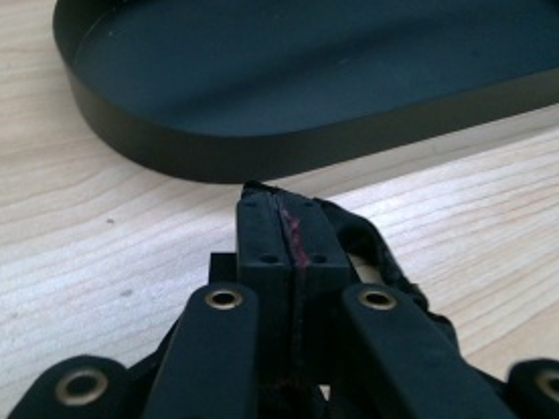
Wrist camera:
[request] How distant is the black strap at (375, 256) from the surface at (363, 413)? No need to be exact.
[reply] About 104 mm.
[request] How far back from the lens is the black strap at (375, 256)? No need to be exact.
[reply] About 169 mm.
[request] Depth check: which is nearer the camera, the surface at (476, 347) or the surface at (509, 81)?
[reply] The surface at (476, 347).
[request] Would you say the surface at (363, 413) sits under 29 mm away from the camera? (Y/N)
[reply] N.
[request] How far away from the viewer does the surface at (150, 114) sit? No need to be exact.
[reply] About 192 mm.
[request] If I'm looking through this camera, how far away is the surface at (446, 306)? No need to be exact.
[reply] About 165 mm.
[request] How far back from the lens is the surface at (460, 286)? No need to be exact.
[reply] About 170 mm.
